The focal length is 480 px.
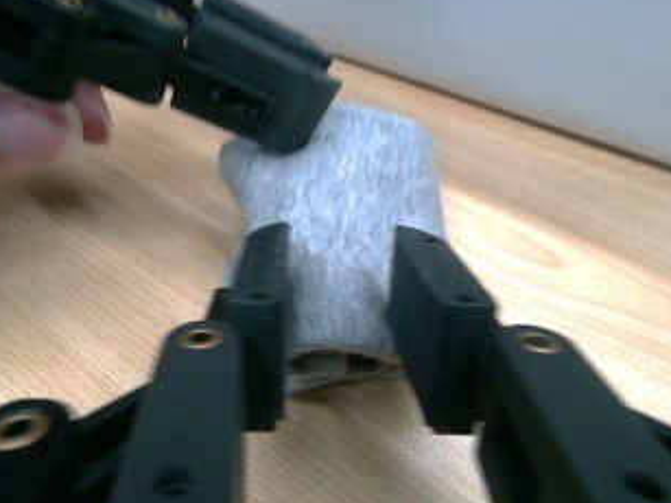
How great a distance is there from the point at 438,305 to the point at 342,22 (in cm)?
16.0

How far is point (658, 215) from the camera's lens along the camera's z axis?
16.0 centimetres

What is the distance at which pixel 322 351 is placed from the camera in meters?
0.10

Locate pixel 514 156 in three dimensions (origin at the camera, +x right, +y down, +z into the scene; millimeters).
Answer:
(64, -34, 176)

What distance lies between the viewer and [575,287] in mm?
144

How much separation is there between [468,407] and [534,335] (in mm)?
17

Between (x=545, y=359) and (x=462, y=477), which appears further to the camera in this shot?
(x=462, y=477)

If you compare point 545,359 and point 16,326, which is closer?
point 545,359

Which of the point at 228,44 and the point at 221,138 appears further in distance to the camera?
the point at 221,138

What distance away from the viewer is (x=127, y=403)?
6.5 centimetres

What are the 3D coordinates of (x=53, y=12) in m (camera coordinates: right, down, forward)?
(-0.052, -0.044, 0.083)

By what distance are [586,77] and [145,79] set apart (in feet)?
0.45

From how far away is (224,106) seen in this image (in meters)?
0.12

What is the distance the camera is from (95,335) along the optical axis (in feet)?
0.44

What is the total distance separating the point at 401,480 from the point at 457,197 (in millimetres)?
92

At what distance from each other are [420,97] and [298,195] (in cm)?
10.9

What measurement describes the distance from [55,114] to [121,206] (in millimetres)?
66

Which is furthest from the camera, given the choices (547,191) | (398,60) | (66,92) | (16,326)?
(398,60)

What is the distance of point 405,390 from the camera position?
126 mm

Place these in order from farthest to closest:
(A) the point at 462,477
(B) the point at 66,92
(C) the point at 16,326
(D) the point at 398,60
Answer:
1. (D) the point at 398,60
2. (C) the point at 16,326
3. (A) the point at 462,477
4. (B) the point at 66,92

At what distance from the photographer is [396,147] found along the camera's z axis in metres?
0.13

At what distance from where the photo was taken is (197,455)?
4.9 cm

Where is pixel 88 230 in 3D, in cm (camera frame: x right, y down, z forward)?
(-8.5, -0.7, 15.8)
